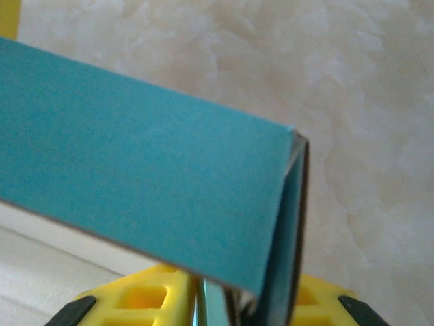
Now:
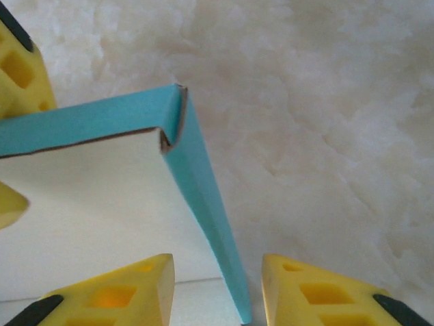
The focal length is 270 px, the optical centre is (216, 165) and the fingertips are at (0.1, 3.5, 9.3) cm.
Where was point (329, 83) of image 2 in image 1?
[383, 155]
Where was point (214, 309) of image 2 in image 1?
out of view
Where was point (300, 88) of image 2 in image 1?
[349, 144]
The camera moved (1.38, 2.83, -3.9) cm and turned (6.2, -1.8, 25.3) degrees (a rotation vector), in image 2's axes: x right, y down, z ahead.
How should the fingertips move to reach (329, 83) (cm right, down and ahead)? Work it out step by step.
Match in image 1: (383, 155)
Lens distortion: small
Corrected for the turn = (383, 155) rotated by (-6.2, 1.8, -25.3) degrees = (378, 111)
Disparity in x = 378 - 329 = 49 px
Pixels from centre = 378 - 216 = 162 px
Depth = (focal length · move right - pixels from centre · move ahead) / disparity = (270 · 1.38 - 162 · (-3.9)) / 49 = (372.6 - (-631.8)) / 49 = 1004.4 / 49 = 20.5 cm
Right of the camera = (x - centre x) · depth / focal length = (329 - 216) · 20.5 / 270 = 8.6 cm
Down from the camera = (y - centre y) · depth / focal length = (83 - 165) · 20.5 / 270 = -6.2 cm
Offset = (right, down, depth) - fingertips = (8.6, -6.2, 20.5) - (0.1, 3.5, 9.3) = (8.5, -9.7, 11.2) cm
Between the fingers? no
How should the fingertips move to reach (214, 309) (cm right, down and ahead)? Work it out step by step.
Match in image 1: out of view, so can't triangulate
Depth by eye ≈ 16.3 cm
Right of the camera = (x - centre x) · depth / focal length = (214 - 216) · 16.3 / 270 = -0.1 cm
Down from the camera = (y - centre y) · depth / focal length = (309 - 165) · 16.3 / 270 = 8.7 cm
Offset = (right, down, depth) - fingertips = (-0.1, 8.7, 16.3) - (0.1, 3.5, 9.3) = (-0.2, 5.2, 7.0) cm
Between the fingers? no
